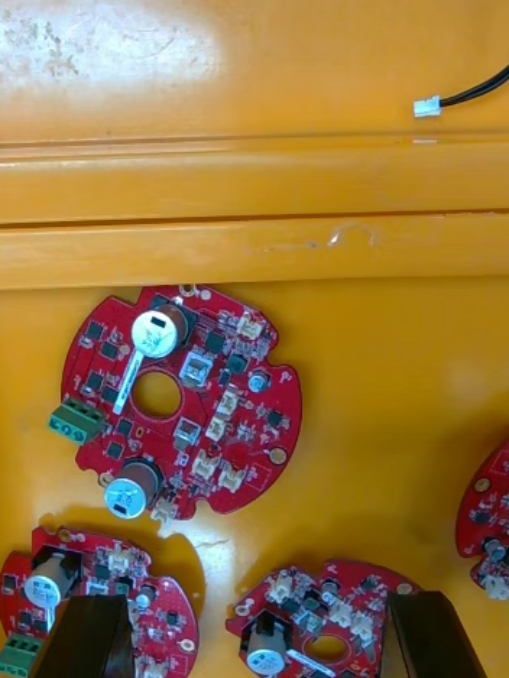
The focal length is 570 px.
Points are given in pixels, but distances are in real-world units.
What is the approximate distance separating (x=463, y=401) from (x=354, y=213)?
11.3cm

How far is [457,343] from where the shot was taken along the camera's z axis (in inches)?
8.30

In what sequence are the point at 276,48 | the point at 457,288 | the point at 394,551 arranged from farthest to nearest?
the point at 394,551
the point at 457,288
the point at 276,48

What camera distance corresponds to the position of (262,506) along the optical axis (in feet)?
0.764

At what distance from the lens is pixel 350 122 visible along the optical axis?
0.189 metres

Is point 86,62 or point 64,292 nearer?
point 86,62

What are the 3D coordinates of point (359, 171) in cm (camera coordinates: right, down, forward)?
(2.4, -3.9, 13.3)

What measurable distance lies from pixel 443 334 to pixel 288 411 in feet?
0.211

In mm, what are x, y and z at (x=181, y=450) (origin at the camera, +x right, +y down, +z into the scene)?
(-27, 42, 212)

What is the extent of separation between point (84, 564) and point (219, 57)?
0.657ft

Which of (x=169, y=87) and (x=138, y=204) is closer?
(x=138, y=204)

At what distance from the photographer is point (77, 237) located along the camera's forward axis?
0.451ft

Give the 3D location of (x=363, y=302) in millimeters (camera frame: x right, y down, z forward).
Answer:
(40, -13, 206)

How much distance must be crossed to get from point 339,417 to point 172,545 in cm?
9.0

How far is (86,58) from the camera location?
7.28 inches

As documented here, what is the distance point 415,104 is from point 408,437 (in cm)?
12.2

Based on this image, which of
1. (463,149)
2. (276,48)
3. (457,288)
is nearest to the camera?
(463,149)

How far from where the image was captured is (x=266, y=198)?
0.135 meters

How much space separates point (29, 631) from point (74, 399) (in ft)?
0.385

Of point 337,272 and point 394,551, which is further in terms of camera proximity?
point 394,551

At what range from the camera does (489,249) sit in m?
0.137

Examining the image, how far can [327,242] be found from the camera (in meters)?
0.137

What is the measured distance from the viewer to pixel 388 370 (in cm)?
21.4
